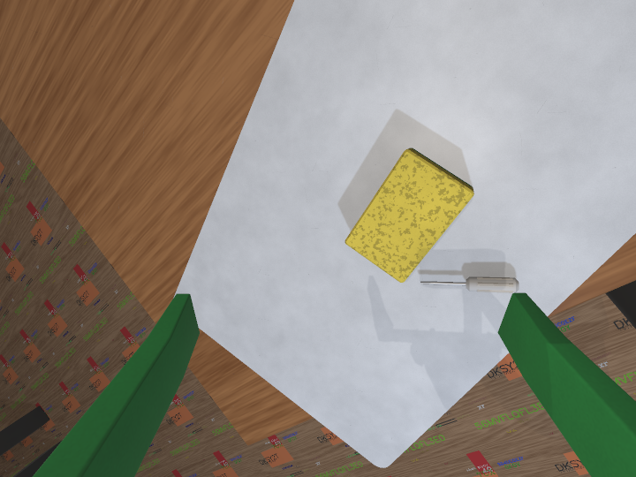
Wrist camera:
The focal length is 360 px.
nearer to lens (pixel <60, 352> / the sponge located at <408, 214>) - The sponge located at <408, 214>
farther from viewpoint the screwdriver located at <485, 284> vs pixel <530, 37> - The screwdriver located at <485, 284>
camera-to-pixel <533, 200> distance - 32.4 cm
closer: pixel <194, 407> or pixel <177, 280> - Pixel <177, 280>
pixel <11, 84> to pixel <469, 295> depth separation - 15.0 cm
